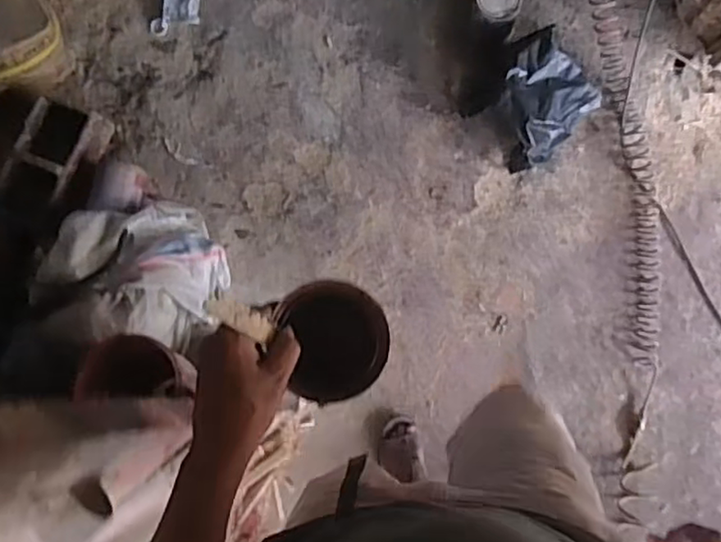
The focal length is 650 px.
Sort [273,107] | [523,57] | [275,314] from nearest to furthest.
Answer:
1. [275,314]
2. [523,57]
3. [273,107]

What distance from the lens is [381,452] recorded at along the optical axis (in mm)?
1523

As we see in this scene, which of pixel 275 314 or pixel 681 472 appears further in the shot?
pixel 681 472

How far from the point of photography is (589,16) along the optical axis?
159.3cm

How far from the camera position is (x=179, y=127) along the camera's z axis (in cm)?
165.7

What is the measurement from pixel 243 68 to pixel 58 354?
0.823 metres

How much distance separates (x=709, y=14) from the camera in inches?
60.54

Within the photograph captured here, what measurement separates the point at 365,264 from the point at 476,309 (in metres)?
0.293

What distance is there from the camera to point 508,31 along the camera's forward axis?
5.253 ft

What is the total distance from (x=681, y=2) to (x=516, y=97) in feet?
1.772

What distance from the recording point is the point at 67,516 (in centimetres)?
59.3

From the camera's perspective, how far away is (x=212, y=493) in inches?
19.51

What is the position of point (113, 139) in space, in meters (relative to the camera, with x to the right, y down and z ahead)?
(-0.616, -0.329, 1.622)

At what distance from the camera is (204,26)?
5.525 ft

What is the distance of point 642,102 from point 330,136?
803 mm

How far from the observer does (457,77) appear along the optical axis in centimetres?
160.8

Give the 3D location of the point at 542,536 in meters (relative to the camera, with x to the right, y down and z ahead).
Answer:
(0.117, 0.170, 0.415)

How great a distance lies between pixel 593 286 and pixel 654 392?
286mm

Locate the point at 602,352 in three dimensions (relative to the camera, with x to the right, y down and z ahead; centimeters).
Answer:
(58.7, 19.8, 155.4)

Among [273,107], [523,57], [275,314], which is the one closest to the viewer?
[275,314]

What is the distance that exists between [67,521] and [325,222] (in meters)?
1.070

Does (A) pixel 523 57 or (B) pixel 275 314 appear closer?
(B) pixel 275 314

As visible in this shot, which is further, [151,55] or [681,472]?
[151,55]
